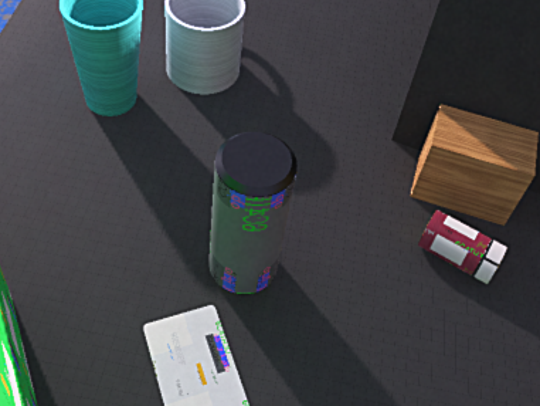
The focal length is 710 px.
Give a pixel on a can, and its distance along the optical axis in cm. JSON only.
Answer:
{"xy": [250, 210], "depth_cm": 45.6}

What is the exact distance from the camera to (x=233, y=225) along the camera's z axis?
47.4cm

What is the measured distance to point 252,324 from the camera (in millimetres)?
537

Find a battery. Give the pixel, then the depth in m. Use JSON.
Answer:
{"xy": [462, 246], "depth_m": 0.558}

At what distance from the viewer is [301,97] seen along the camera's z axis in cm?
67.6

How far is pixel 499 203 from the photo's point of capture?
1.940 ft

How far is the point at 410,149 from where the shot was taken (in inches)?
25.62

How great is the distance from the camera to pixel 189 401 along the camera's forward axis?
49.9cm

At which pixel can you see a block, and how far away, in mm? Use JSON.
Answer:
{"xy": [475, 165], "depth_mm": 565}
